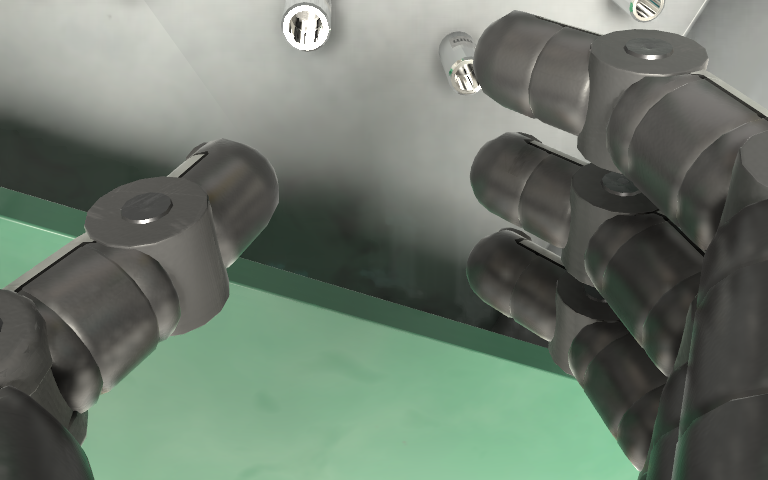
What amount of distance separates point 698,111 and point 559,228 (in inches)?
1.44

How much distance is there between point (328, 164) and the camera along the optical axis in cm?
36.8

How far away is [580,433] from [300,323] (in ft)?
0.40

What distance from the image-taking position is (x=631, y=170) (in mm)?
95

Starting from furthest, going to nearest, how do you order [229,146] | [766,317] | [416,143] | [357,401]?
1. [416,143]
2. [357,401]
3. [229,146]
4. [766,317]

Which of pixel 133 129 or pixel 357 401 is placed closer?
pixel 357 401

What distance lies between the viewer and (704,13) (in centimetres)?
33.1

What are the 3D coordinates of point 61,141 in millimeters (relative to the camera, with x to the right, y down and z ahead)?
(-162, -49, 352)

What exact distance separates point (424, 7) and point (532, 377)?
0.579 feet

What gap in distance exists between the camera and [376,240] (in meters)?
0.40

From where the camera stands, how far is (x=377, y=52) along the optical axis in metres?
0.34

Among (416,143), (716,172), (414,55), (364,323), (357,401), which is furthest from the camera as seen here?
(416,143)

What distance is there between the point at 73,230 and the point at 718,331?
0.20 meters

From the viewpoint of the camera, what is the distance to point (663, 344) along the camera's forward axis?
9.5cm

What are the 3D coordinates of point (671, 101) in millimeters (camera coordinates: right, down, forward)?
(36, -18, 89)

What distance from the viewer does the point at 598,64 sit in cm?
9.8

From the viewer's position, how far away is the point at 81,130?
350mm

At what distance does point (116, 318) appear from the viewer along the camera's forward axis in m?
0.10

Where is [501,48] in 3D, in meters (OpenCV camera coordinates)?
(0.019, -0.030, 0.111)

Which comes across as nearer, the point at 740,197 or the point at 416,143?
the point at 740,197

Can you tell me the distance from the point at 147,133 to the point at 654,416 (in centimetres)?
30.4

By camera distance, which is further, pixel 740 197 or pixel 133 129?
pixel 133 129

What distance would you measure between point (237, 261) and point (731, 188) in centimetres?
17.9
